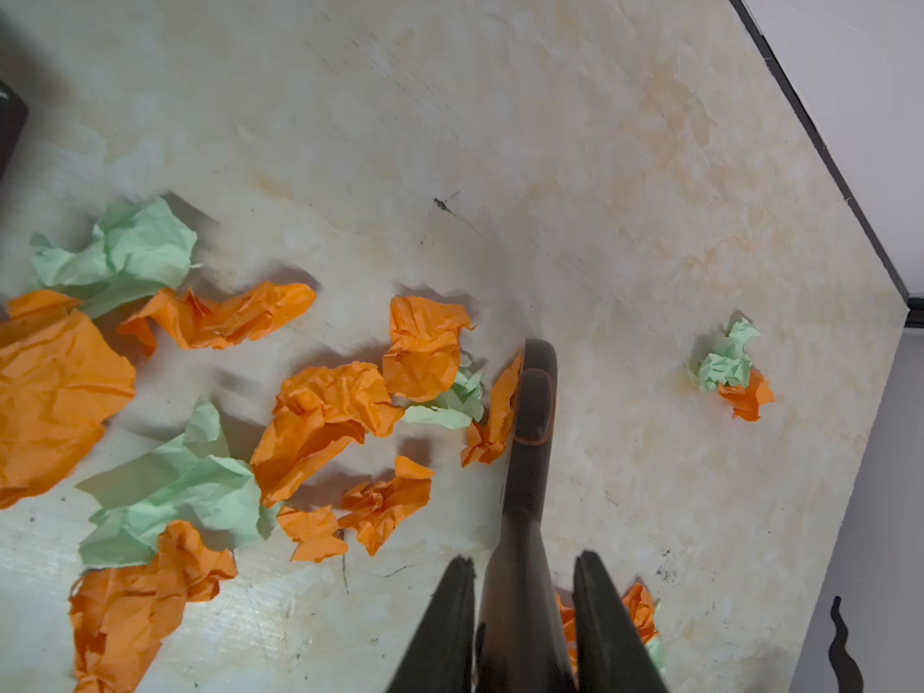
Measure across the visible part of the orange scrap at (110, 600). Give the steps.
Real size ≈ 4.1 cm
Endpoints: (83, 576), (161, 644)
Apparent size = √((161 - 83)² + (644 - 576)²) = 103 px
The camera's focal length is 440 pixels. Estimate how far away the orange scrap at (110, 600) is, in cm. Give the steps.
Depth = focal length × real size / apparent size = 440 × 4.1 / 103 = 17.5 cm
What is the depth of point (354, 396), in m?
0.23
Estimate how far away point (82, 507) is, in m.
0.19
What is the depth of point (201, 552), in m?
0.19
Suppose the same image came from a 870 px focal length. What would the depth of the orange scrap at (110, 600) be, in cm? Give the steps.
Depth = focal length × real size / apparent size = 870 × 4.1 / 103 = 34.6 cm
